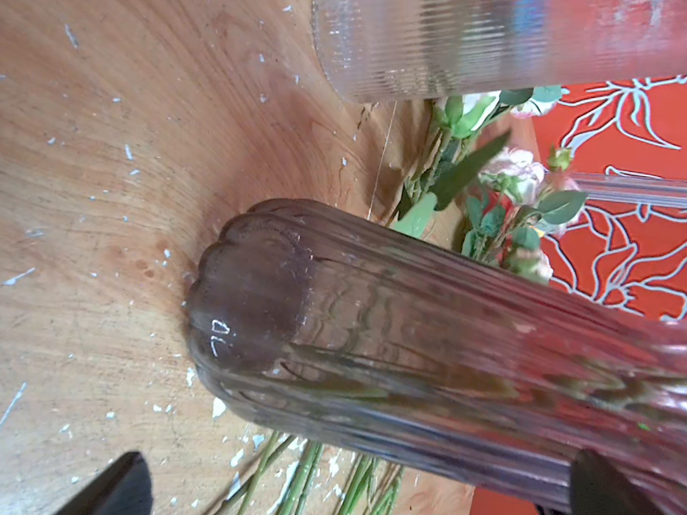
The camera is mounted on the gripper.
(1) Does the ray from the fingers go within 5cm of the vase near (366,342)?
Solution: yes
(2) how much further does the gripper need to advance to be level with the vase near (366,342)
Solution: approximately 6.3cm
